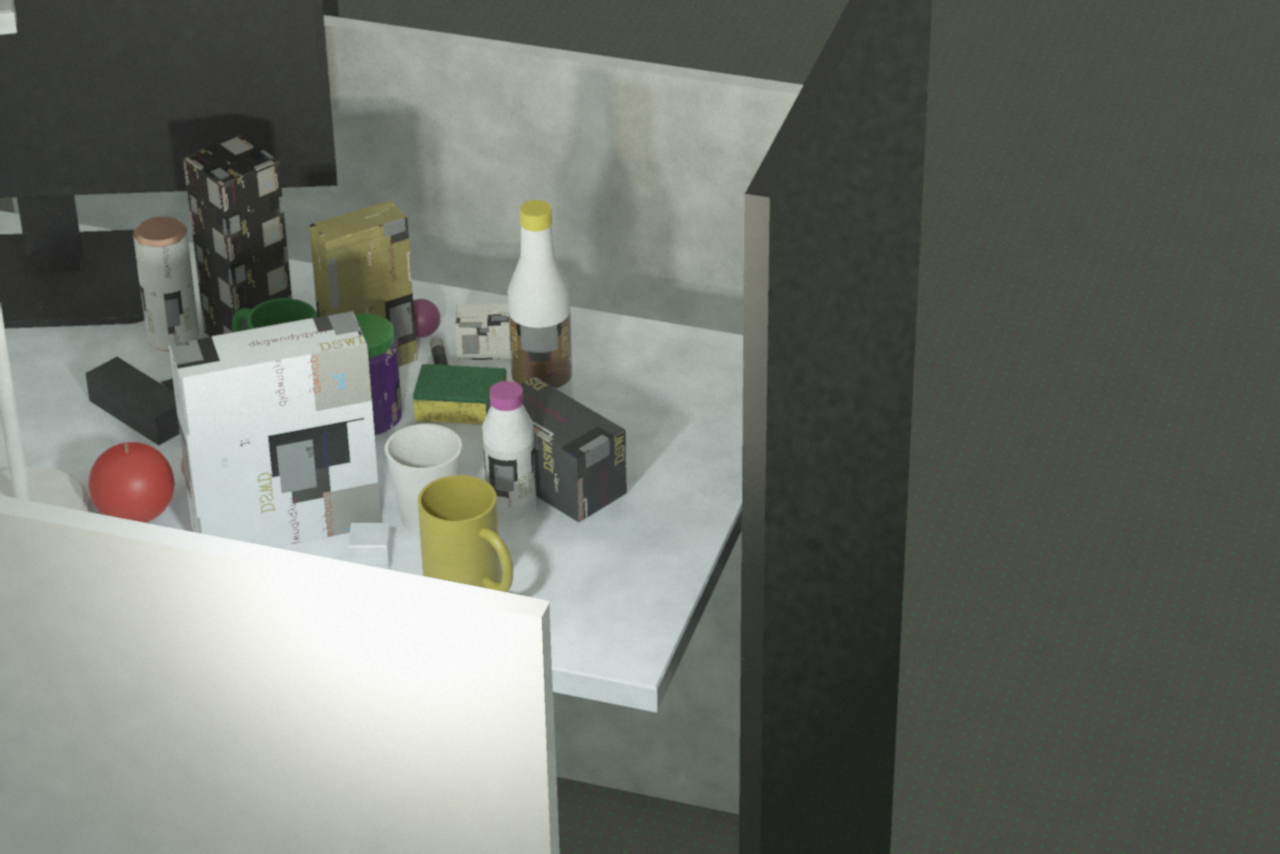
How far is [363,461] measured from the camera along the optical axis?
283.0 centimetres

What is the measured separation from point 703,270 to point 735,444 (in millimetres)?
398

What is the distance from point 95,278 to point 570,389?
55.4 centimetres

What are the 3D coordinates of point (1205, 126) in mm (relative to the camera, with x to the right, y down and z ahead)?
(940, -500, 5102)

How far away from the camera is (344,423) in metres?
2.799

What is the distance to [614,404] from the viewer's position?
3.034 m

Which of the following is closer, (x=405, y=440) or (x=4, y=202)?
(x=405, y=440)

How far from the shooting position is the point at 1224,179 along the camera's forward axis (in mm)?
4967

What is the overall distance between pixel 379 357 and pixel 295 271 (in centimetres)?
32.5

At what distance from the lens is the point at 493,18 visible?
5432 mm

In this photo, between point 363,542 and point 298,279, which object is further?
point 298,279

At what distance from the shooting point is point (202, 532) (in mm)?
2821

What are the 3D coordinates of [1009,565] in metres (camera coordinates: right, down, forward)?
(0.503, 0.188, 4.174)

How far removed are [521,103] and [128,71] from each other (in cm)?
43.6

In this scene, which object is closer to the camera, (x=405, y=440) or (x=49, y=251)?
(x=405, y=440)

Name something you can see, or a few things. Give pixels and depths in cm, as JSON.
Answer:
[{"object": "cube", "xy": [370, 545], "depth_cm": 280.1}, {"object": "cup", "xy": [420, 464], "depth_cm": 288.6}]

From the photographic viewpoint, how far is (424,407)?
3.002 metres

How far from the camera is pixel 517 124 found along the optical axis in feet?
10.803
